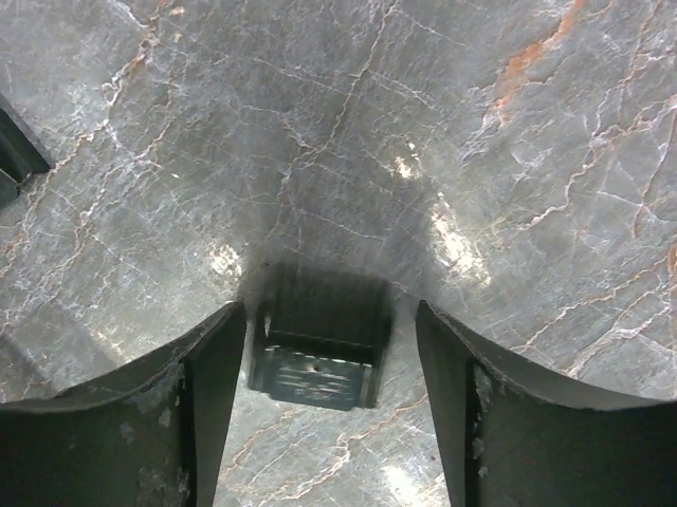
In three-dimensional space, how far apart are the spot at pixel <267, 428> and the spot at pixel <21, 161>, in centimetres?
13.0 cm
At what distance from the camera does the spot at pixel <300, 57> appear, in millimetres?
130 mm
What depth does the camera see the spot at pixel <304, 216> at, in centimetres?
14.4 cm
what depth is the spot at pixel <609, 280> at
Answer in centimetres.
14.7 cm
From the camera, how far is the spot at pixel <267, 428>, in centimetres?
16.6 cm
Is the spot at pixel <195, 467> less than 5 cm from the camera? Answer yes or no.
no
